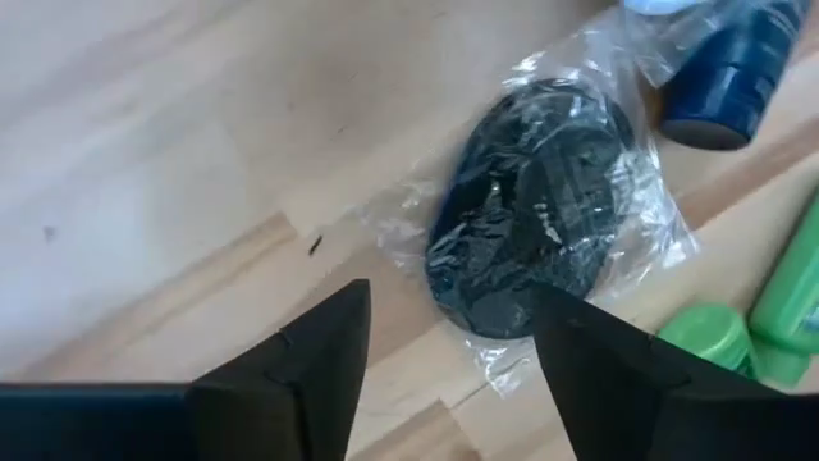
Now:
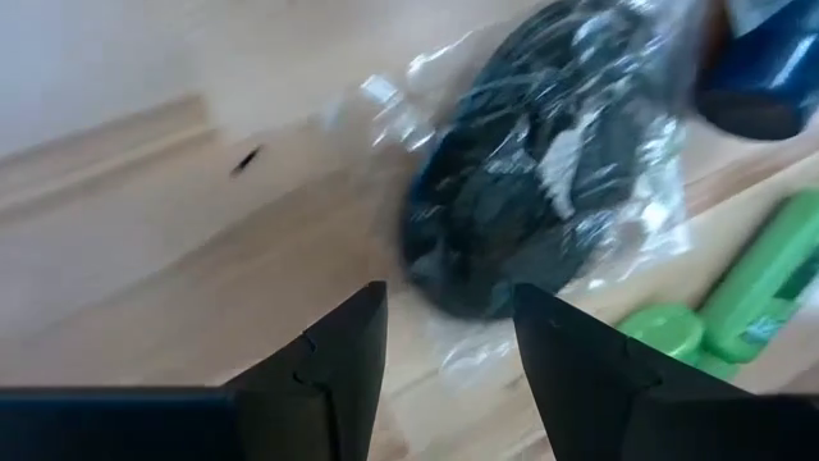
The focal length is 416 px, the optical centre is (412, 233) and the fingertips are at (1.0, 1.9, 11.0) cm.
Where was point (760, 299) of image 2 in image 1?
[812, 286]
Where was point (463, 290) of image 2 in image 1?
[488, 314]
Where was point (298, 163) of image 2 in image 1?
[347, 241]
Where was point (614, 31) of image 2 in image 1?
[555, 105]
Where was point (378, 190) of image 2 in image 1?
[405, 250]
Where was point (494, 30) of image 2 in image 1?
[461, 128]
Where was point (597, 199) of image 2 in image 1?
[585, 225]
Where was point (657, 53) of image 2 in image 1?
[596, 110]
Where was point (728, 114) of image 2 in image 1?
[694, 136]
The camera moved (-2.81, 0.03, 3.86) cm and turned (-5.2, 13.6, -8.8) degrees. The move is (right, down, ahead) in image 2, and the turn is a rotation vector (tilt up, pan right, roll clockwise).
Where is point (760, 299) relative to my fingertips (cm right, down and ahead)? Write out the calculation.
In image 1: (812, 286)
Lens distortion: small
Corrected for the turn = (812, 286) rotated by (5.2, -13.6, 8.8) degrees = (645, 286)
Parallax in x = 645 - 760 = -115 px
Pixels from centre = 645 - 412 = 233 px
Depth = (focal length * move right - pixels from centre * move ahead) / parallax = (416 * (-2.81) - 233 * 3.86) / (-115) = (-1168.96 - 899.38) / (-115) = -2068.34 / (-115) = 18.0 cm
Right of the camera ~ 15.3 cm
Down from the camera ~ 2.9 cm
From the fingertips = (right, down, depth) - fingertips = (15.3, 2.9, 18.0) - (1.0, 1.9, 11.0) = (14.3, 1.0, 7.0) cm
Between the fingers? no
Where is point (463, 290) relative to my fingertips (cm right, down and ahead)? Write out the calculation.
In image 1: (488, 314)
Lens distortion: small
Corrected for the turn = (488, 314) rotated by (5.2, -13.6, 8.8) degrees = (378, 278)
Parallax in x = 378 - 463 = -85 px
Pixels from centre = 378 - 412 = -34 px
Depth = (focal length * move right - pixels from centre * move ahead) / parallax = (416 * (-2.81) - (-34) * 3.86) / (-85) = (-1168.96 - (-131.24)) / (-85) = -1037.72 / (-85) = 12.2 cm
Right of the camera = (x - centre x) * depth / focal length = (463 - 412) * 12.2 / 416 = 1.5 cm
Down from the camera = (y - centre y) * depth / focal length = (290 - 233) * 12.2 / 416 = 1.7 cm
From the fingertips = (right, down, depth) - fingertips = (1.5, 1.7, 12.2) - (1.0, 1.9, 11.0) = (0.5, -0.2, 1.2) cm
Between the fingers? maybe
